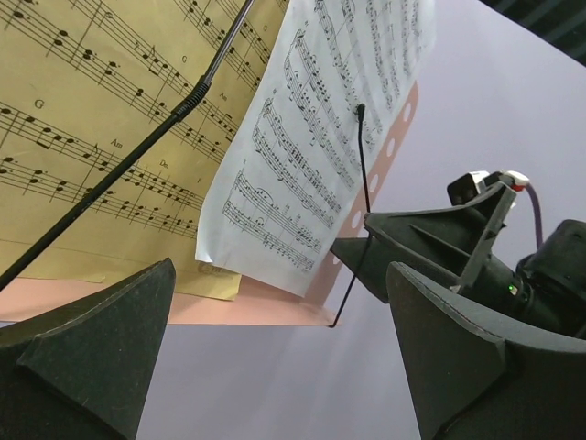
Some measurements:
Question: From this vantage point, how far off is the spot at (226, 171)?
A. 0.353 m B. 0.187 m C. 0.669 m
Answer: B. 0.187 m

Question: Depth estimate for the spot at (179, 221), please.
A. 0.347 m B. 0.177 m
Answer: B. 0.177 m

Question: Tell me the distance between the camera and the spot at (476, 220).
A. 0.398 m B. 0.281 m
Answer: B. 0.281 m

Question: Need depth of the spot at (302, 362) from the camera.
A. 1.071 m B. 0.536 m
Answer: B. 0.536 m

